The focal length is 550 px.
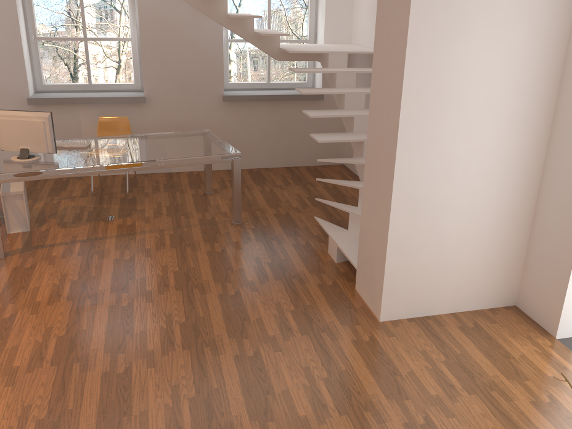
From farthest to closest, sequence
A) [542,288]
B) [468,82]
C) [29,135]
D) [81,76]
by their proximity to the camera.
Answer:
1. [81,76]
2. [29,135]
3. [542,288]
4. [468,82]

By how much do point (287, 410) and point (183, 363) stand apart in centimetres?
77

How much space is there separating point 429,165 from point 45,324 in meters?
2.82

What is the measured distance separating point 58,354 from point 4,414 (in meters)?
0.55

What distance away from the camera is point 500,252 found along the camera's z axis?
396 cm

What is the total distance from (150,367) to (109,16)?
21.4ft

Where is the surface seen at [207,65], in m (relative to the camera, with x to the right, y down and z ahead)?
(-0.98, -1.86, 6.82)

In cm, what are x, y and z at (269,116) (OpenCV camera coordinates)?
(-22, -129, 724)

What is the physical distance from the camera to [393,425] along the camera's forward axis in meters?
2.95

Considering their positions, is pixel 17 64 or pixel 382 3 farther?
pixel 17 64

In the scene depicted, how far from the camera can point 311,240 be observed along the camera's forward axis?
5226 mm

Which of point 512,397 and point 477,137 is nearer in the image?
point 512,397

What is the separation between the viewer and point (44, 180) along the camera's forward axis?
266 inches

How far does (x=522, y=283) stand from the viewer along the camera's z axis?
407 cm

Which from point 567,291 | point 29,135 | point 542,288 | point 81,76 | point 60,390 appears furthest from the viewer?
point 81,76

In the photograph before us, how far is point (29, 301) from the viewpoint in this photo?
13.4ft

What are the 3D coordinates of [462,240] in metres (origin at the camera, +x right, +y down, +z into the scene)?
(1.24, 0.18, 3.83)

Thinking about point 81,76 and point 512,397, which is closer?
point 512,397

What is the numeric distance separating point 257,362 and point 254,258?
58.7 inches

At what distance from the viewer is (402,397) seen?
316 centimetres

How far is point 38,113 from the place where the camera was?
4822mm

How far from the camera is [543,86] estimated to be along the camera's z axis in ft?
11.6

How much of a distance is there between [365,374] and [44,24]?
23.9 ft
